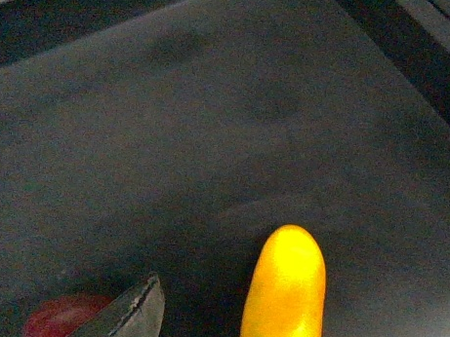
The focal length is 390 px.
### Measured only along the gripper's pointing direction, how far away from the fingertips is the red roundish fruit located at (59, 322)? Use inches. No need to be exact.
4 inches

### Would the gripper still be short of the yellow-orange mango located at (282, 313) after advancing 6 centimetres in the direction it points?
yes

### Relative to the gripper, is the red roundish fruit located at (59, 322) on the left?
yes

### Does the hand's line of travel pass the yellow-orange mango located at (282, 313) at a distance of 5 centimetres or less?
no

